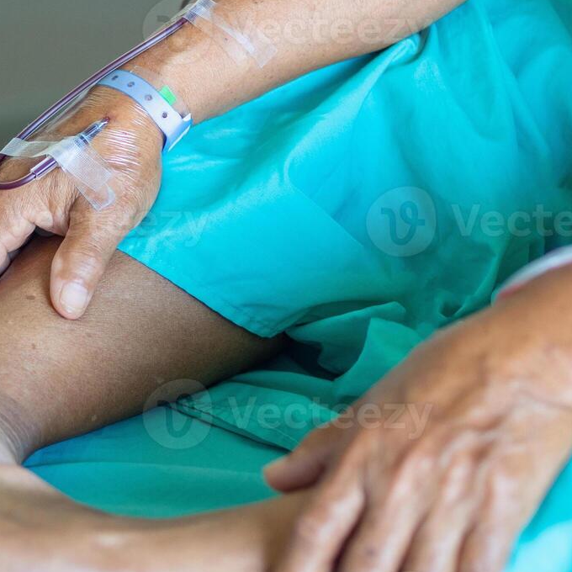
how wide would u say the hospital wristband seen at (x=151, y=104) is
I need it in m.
0.021 m

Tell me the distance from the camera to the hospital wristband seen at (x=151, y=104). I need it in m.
1.021 m

